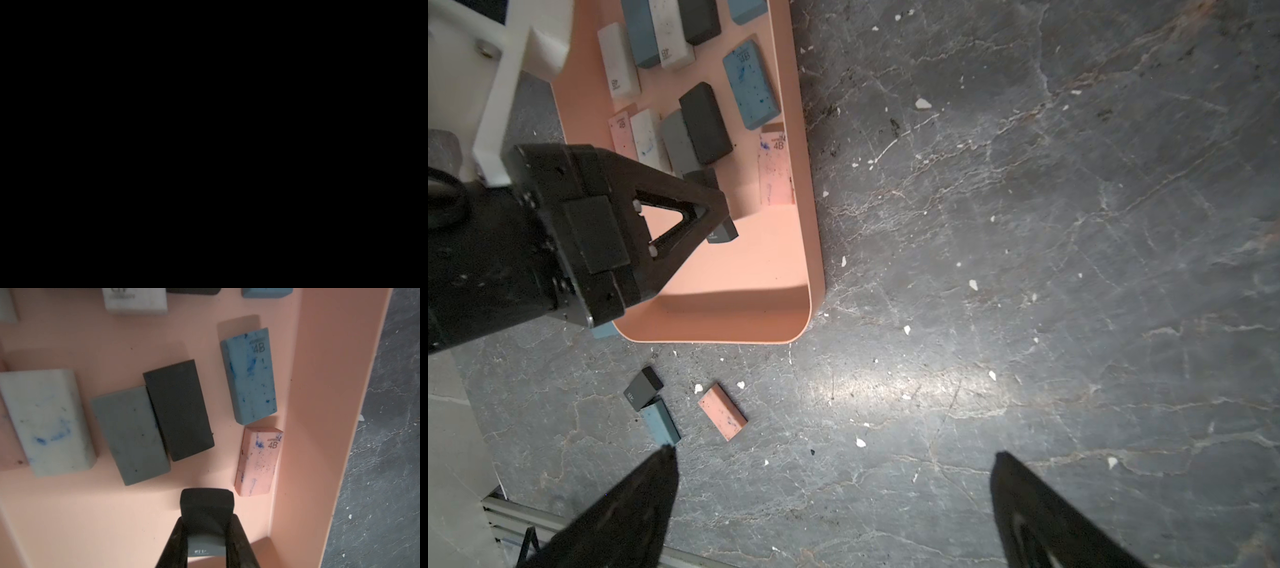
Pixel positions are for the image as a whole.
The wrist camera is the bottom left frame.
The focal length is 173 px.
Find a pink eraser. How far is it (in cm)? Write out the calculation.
Pixel: (258, 461)
Opposite edges: (252, 495), (264, 427)
Apparent size = sqrt((264 - 252)^2 + (495 - 427)^2) = 69 px
Real size: about 4.5 cm
Distance = focal length * real size / apparent size = 173 * 4.5 / 69 = 11.3 cm
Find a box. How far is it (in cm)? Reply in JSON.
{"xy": [317, 415], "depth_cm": 9.3}
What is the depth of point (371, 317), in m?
0.068
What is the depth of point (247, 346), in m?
0.084
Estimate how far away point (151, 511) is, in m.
0.109
